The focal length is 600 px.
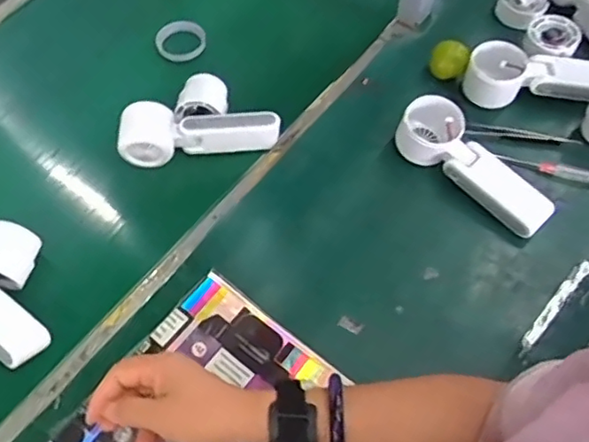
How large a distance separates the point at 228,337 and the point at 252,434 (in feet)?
0.364

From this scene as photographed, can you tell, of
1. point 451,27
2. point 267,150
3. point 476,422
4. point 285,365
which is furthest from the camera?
point 451,27

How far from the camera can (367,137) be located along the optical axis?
0.639 m

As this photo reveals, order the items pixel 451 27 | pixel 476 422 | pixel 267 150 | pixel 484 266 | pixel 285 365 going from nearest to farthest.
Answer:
1. pixel 476 422
2. pixel 285 365
3. pixel 484 266
4. pixel 267 150
5. pixel 451 27

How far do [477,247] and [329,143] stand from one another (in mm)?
180

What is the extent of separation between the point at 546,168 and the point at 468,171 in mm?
92

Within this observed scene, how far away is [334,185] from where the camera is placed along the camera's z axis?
613mm

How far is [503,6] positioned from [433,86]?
0.437 feet

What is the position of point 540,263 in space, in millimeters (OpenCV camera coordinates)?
(227, 39, 568)

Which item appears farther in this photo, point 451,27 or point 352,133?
point 451,27

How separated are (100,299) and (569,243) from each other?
0.864 meters

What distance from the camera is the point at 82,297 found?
1.130 meters

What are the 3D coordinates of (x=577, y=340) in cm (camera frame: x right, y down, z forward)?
(24.1, 10.2, 52.6)

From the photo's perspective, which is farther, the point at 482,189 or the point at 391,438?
the point at 482,189

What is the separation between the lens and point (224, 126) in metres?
0.617

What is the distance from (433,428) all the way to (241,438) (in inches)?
5.59

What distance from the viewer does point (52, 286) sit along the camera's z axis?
110.2 cm

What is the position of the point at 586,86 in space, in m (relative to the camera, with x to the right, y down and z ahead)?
(0.304, -0.141, 0.639)

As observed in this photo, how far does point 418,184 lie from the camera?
2.016ft

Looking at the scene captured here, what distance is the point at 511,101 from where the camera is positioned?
0.649 meters

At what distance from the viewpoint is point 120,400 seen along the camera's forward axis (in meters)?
0.453

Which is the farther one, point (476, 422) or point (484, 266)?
point (484, 266)

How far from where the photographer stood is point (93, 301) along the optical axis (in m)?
1.136
